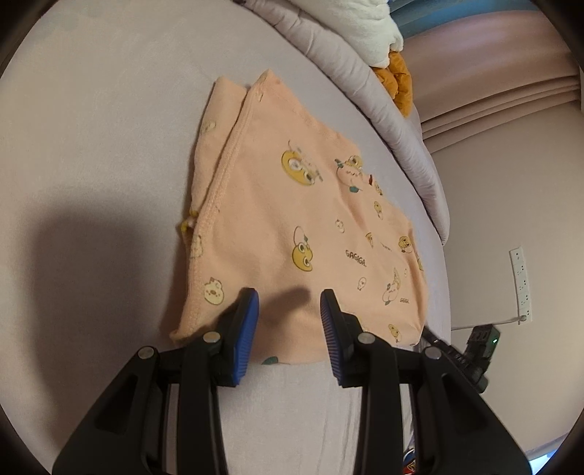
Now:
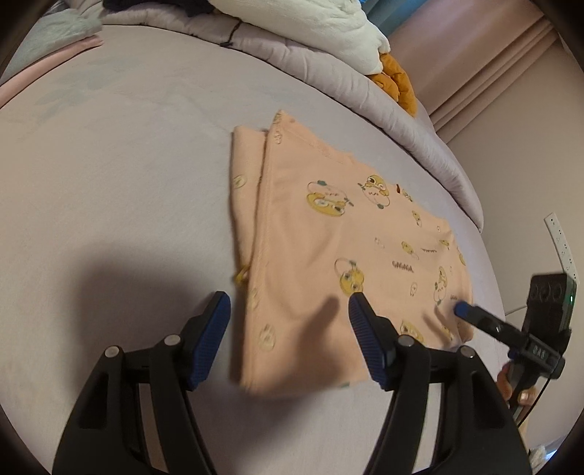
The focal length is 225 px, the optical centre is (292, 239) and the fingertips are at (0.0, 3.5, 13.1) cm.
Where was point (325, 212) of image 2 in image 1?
[294, 177]
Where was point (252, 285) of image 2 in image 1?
[197, 232]
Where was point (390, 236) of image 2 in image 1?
[353, 222]
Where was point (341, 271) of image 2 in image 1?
[297, 241]
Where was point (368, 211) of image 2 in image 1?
[337, 191]
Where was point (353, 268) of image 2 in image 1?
[305, 242]
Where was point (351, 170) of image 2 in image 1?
[332, 145]
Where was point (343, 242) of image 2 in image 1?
[305, 213]
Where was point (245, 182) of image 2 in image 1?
[214, 128]
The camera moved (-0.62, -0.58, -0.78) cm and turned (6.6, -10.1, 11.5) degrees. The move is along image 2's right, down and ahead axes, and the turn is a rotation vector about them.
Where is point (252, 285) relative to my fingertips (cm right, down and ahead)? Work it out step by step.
Match in image 1: (197, 232)
Lens distortion: too large to triangulate
Depth by eye ~ 11.2 cm
Right of the camera ~ -2.1 cm
Down from the camera ~ 2.4 cm
From the fingertips = (right, down, depth) - fingertips = (-2.1, 2.4, 11.2) - (0.0, 3.5, 13.1) = (-2.1, -1.1, -1.9) cm
Between the fingers? maybe
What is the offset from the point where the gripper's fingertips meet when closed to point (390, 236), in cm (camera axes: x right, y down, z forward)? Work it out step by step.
Match in image 1: (353, 222)
Lens distortion: small
Corrected for the turn = (353, 222) rotated by (-6.6, 10.1, -11.5) degrees = (395, 231)
Disparity in x = 395 - 390 = 5 px, too small to triangulate
Depth by eye ~ 19.7 cm
Right of the camera ~ 9.1 cm
Down from the camera ~ -0.3 cm
From the fingertips = (right, down, depth) - fingertips = (9.1, -0.3, 19.7) - (0.0, 3.5, 13.1) = (9.1, -3.8, 6.6) cm
Between the fingers? no
